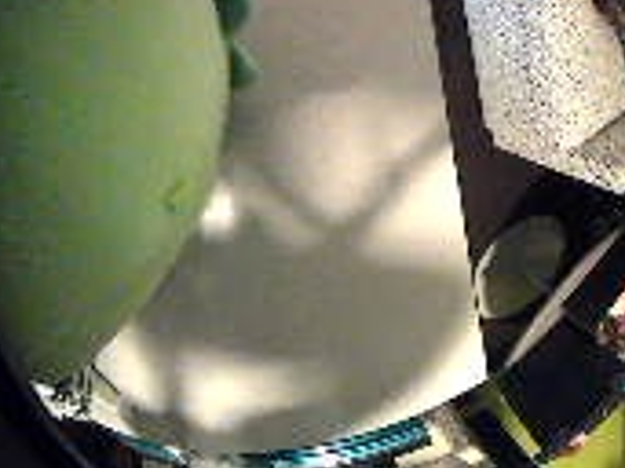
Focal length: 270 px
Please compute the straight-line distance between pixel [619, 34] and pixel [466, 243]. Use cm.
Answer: 81.3 centimeters.
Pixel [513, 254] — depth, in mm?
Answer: 1110 millimeters.
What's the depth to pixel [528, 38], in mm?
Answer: 361 millimeters.
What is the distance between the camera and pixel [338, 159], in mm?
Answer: 113 millimeters.
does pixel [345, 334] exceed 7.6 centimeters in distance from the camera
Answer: Yep.
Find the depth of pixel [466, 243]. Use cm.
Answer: 13.8 centimeters.
